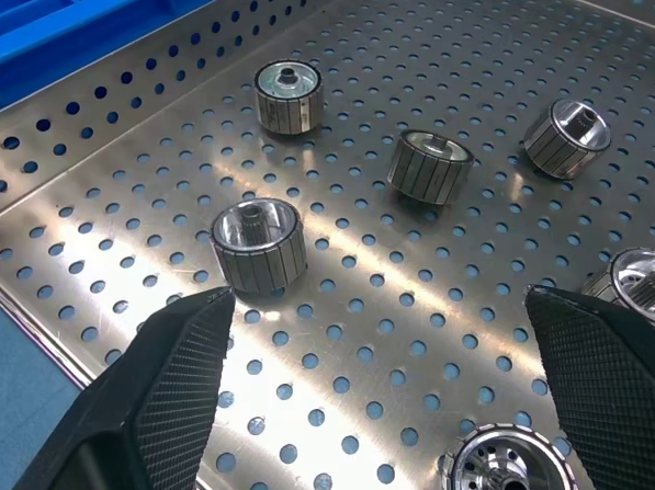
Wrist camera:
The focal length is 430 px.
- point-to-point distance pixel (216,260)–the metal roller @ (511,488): 137 mm
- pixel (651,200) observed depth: 241 mm
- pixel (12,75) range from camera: 190 mm
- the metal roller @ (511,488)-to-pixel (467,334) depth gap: 60 mm
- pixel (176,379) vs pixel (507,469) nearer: Pixel (176,379)
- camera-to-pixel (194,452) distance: 77 mm
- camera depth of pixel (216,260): 187 mm
